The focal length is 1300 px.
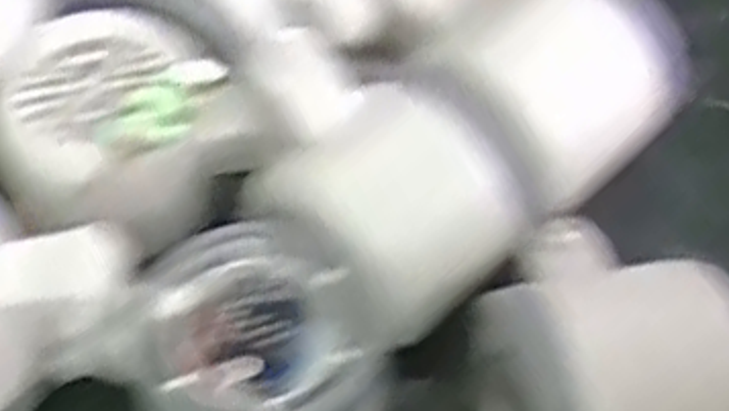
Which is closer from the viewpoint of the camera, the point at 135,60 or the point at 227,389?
the point at 227,389

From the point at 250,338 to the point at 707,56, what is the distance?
213 mm

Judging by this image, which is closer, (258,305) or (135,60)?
(258,305)

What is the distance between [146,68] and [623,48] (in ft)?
0.418

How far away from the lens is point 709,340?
300mm

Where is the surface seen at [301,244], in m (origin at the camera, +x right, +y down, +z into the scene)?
(-0.015, 0.009, 0.315)

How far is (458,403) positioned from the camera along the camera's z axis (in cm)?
34.3

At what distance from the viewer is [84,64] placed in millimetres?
345

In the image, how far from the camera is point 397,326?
0.330 m

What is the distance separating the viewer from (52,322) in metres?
0.307

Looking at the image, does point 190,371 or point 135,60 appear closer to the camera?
point 190,371

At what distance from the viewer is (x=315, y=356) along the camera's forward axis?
0.300 meters

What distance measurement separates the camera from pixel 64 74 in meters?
0.345

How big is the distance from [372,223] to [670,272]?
0.073 meters

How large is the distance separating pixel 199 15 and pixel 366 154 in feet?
0.219

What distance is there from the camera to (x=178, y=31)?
35.5cm

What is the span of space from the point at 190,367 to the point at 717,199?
0.168 metres

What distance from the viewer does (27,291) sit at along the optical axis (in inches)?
11.96

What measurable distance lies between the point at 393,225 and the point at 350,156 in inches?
0.81

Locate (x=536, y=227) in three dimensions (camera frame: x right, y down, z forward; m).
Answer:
(0.044, 0.006, 0.341)

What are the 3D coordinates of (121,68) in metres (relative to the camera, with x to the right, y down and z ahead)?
(-0.065, -0.036, 0.345)
